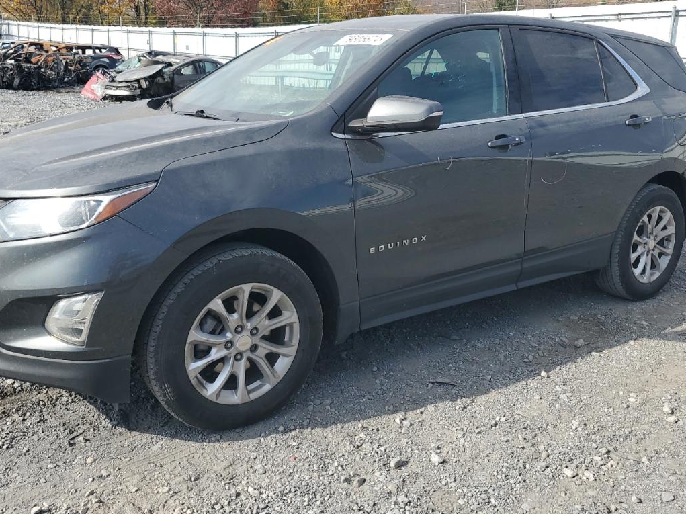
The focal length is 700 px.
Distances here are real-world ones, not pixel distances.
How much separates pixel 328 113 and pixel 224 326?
112cm

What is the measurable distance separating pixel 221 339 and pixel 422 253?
116cm

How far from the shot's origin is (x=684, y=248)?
6230 millimetres

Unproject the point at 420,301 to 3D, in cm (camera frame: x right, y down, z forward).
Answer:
(41, 23, 374)

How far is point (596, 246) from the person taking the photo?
14.9 feet

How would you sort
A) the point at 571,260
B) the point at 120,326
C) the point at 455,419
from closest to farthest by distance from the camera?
1. the point at 120,326
2. the point at 455,419
3. the point at 571,260

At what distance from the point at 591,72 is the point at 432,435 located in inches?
104

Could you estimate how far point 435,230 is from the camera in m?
3.64

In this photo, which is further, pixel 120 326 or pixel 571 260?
pixel 571 260

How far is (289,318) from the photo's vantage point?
322 cm

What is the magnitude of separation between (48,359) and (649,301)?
3.97m

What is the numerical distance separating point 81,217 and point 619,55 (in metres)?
3.68

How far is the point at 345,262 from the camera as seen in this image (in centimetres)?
336

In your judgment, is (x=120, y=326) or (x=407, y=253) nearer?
(x=120, y=326)

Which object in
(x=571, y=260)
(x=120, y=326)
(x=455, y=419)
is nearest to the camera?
(x=120, y=326)

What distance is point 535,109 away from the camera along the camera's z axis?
4.10m

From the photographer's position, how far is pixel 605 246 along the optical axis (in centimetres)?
461

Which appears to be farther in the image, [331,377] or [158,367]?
[331,377]

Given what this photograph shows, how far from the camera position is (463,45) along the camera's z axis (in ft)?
12.7

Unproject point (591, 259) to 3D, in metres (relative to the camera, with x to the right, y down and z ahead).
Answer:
(1.60, 0.02, 4.57)

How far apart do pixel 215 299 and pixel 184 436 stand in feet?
2.22

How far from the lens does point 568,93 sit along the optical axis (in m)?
4.31

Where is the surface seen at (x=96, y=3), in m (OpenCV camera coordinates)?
(-23.00, -23.69, 64.69)
